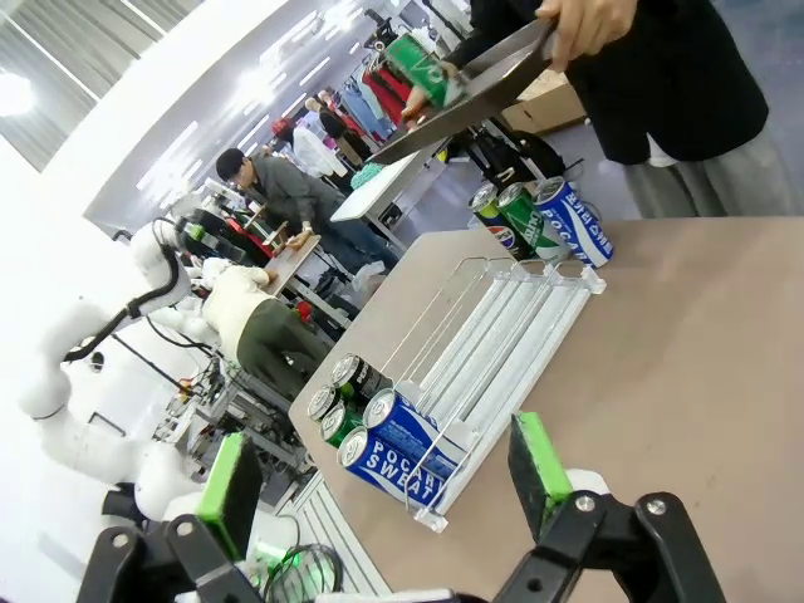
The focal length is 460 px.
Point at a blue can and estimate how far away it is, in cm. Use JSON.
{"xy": [557, 200], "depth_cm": 53.6}
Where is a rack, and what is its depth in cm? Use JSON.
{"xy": [481, 344], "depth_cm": 67.1}
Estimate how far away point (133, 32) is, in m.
3.377
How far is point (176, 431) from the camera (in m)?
2.513
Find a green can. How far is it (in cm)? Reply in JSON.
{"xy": [342, 420], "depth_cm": 54.8}
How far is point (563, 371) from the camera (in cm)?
52.2
